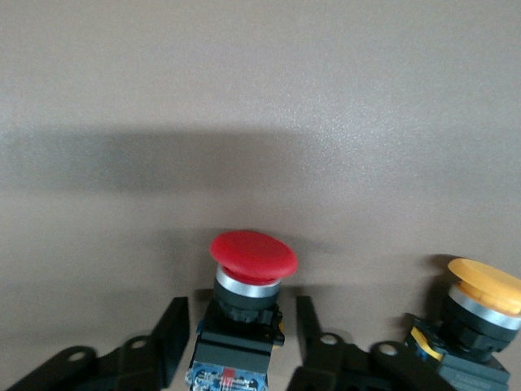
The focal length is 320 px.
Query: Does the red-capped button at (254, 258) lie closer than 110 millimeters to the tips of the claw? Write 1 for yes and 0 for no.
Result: 1
